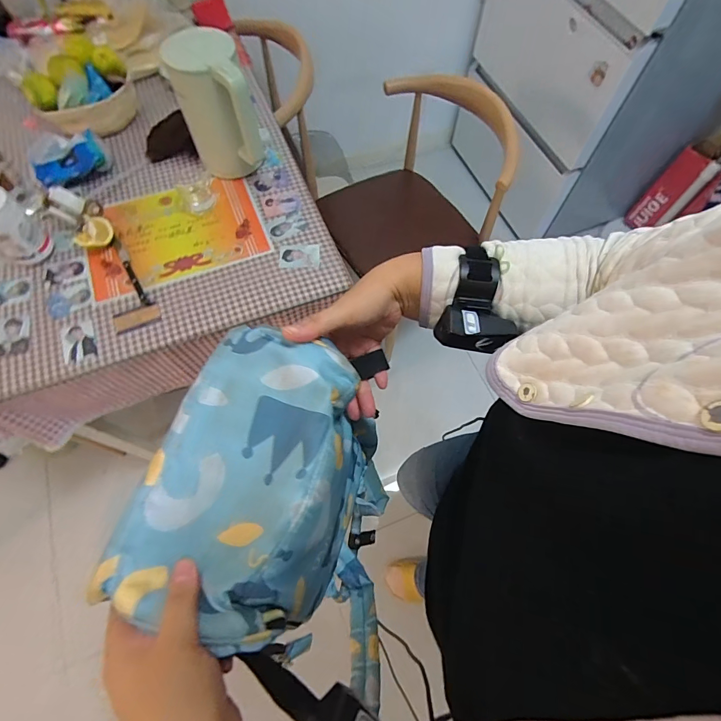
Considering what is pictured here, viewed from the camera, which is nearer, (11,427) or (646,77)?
(11,427)

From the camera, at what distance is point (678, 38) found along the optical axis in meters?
1.184

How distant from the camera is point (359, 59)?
146.3cm

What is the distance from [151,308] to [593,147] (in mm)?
1501

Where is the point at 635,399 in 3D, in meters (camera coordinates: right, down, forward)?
(0.145, 0.021, 0.200)

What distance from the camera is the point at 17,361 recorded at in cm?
72.1

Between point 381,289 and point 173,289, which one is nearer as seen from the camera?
point 381,289

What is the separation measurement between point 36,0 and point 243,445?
1.385 m

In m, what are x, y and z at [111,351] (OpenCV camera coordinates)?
(-0.470, -0.015, 0.737)

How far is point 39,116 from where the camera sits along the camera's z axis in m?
0.956

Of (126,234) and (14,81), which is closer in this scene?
(126,234)

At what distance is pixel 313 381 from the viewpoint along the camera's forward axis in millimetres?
310

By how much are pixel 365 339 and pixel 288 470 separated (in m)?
0.170

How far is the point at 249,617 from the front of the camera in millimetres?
249

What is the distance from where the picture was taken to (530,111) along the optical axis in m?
1.224

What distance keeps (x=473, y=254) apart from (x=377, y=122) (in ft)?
5.403

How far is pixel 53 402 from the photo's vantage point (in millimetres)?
756

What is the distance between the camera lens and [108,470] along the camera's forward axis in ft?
4.302

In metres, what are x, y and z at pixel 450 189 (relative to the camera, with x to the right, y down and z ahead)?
(0.453, -0.852, 1.969)

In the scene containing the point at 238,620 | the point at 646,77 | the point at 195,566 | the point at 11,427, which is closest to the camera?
the point at 238,620

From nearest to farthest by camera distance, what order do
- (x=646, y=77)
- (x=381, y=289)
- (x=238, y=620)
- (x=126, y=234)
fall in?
(x=238, y=620) < (x=381, y=289) < (x=126, y=234) < (x=646, y=77)

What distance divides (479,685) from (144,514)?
454 millimetres

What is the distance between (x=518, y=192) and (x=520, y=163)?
161mm
